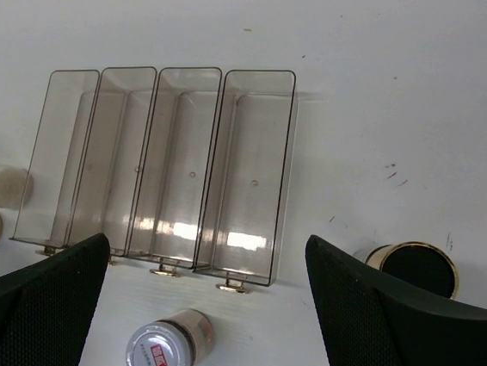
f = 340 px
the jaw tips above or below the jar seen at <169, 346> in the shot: above
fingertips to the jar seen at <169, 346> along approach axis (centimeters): 1.2
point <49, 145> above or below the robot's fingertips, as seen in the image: above
